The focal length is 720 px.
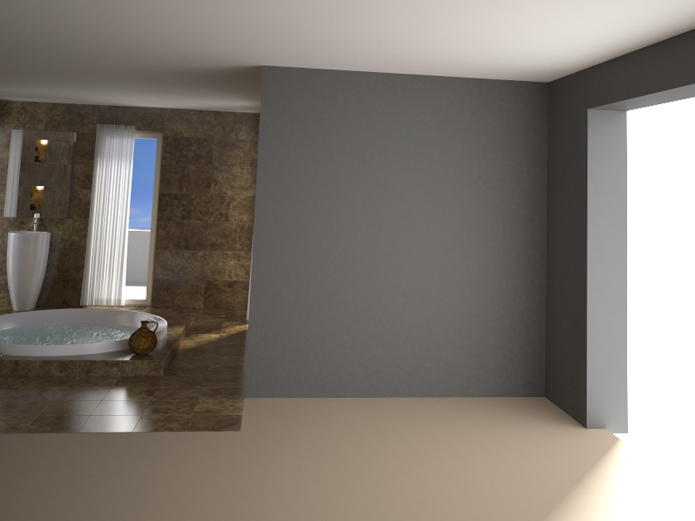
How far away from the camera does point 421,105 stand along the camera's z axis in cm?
558

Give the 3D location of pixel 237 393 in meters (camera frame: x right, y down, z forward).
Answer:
(-0.82, 0.97, 5.77)

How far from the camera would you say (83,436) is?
4.78 meters

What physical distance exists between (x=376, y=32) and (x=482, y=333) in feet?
8.94

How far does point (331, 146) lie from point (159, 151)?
4.35m

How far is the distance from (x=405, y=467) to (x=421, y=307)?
156 centimetres

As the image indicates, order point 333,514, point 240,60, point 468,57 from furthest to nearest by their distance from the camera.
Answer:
point 240,60 → point 468,57 → point 333,514

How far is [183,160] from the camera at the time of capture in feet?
30.0

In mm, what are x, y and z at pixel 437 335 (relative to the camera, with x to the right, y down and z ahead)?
(700, 561, 5775)

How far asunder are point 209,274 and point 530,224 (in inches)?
189

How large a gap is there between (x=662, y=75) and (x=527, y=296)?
91.2 inches

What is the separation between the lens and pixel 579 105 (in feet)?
16.7

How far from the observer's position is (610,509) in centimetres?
394

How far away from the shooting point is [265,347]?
5.64m

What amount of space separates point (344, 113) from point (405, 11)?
2.02 metres

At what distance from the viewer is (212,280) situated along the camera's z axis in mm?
9344

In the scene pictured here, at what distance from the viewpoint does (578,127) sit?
202 inches

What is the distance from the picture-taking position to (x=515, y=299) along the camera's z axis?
582 cm

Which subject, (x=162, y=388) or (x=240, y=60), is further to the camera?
(x=162, y=388)

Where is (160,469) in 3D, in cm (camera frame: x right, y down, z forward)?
(-102, 111, 430)

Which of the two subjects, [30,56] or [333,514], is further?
[30,56]

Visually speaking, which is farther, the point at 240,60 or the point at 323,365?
the point at 323,365

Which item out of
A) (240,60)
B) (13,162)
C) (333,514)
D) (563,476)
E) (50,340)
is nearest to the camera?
(333,514)
